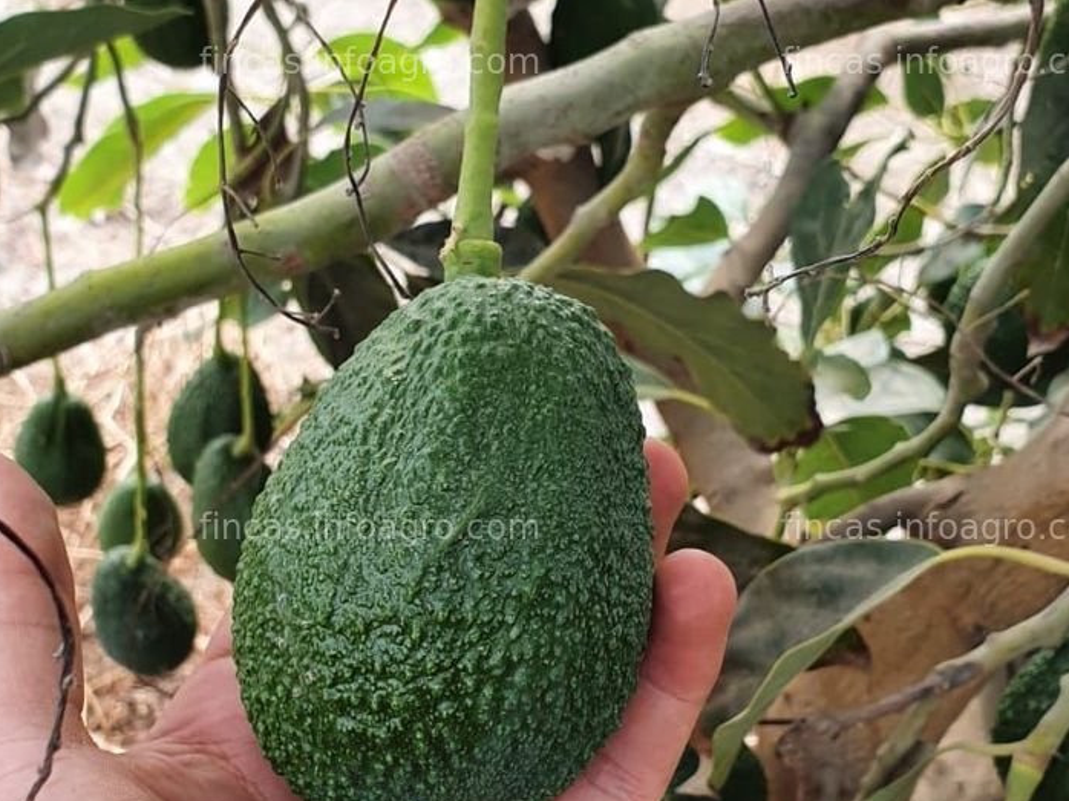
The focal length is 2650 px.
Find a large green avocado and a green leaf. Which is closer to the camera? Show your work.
Large green avocado: at (449, 567), depth ≈ 40.0 cm
Green leaf: at (705, 349), depth ≈ 53.2 cm
Compare the depths: 40.0 < 53.2
Closer to the camera: large green avocado
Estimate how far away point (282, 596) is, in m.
0.416
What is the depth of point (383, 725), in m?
0.406
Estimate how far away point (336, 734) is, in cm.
41.0
